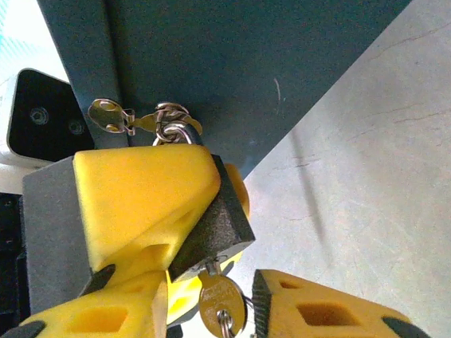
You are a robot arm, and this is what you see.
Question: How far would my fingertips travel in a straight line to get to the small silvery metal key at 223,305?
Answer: 9 mm

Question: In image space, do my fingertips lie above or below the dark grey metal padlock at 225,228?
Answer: below

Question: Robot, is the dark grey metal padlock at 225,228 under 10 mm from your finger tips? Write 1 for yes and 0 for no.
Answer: 0

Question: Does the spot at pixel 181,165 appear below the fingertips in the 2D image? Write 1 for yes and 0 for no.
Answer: 0

